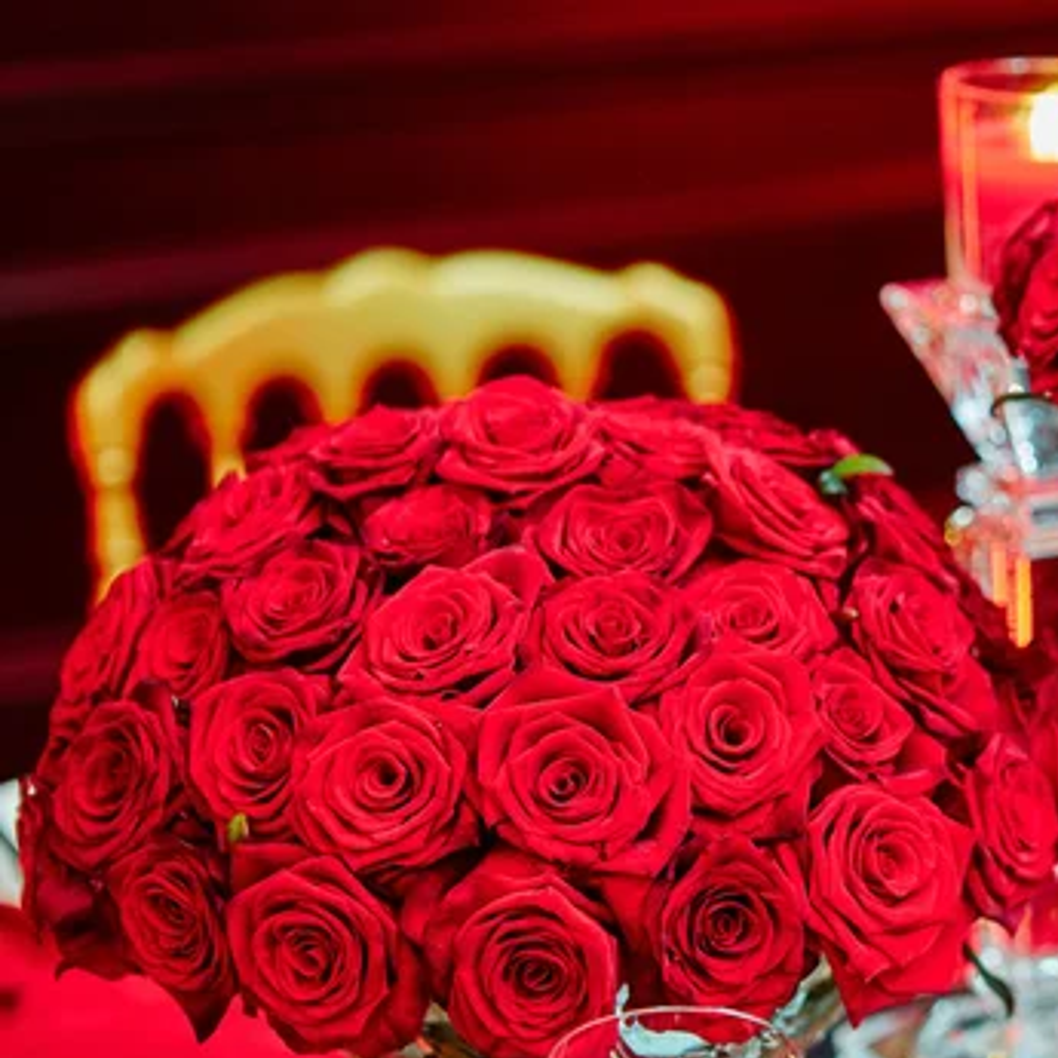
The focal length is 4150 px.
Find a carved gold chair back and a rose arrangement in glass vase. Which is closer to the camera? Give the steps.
Carved gold chair back: at (372, 341), depth ≈ 232.8 cm
Rose arrangement in glass vase: at (547, 740), depth ≈ 130.7 cm
Compare the depths: 130.7 < 232.8
Answer: rose arrangement in glass vase
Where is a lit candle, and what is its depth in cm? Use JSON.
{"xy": [1038, 145], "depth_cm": 161.1}
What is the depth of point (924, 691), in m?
1.38
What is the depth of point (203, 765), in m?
1.34
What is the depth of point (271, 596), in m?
1.37
